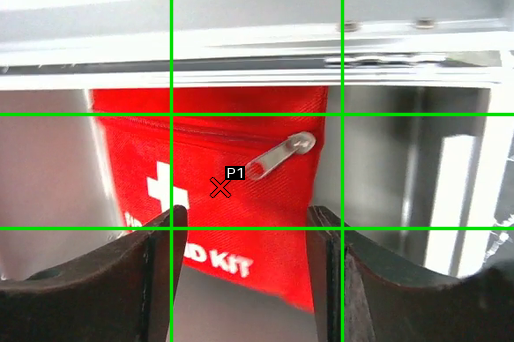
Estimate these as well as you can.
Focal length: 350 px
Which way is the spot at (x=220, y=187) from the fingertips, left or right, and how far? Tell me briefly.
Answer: Approximately 15 millimetres left.
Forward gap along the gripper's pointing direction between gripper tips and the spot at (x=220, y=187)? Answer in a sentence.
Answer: That'd be 31 millimetres.
